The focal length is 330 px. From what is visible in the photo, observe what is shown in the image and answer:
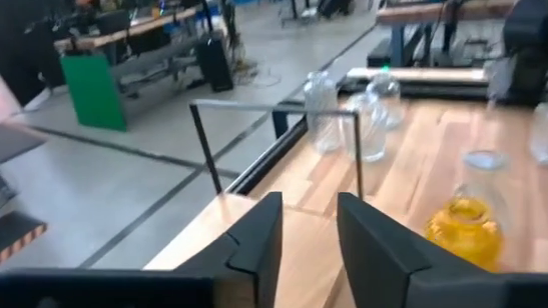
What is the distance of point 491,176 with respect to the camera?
11.82 inches

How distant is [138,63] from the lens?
3.271 metres

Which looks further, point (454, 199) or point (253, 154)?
point (253, 154)

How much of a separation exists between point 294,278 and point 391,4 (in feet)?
5.666

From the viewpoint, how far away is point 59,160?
111.68 inches

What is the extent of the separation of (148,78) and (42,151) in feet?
4.408

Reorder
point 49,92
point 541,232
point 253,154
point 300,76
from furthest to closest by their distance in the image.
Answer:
point 49,92, point 300,76, point 253,154, point 541,232

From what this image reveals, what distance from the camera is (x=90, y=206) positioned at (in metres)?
2.134

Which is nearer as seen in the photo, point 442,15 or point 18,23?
point 442,15

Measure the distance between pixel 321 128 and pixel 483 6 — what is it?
1222 mm

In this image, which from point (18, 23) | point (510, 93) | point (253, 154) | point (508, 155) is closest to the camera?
point (508, 155)

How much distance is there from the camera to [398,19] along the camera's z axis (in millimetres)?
1517

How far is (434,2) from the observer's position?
1.491 m

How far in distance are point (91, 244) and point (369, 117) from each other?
183.1 cm

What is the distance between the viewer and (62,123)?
11.945 ft

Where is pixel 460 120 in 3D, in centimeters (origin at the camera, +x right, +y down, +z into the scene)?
(33.7, -6.1, 57.3)

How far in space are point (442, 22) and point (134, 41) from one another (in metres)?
3.133

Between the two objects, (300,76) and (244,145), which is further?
(300,76)

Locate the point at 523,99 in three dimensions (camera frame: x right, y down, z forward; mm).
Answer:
(445, -98, 559)

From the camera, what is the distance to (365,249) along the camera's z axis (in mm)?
79

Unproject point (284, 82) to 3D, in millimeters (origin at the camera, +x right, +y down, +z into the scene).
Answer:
(110, -770, 3480)

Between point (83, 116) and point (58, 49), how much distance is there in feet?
2.214

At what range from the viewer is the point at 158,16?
321.0 cm
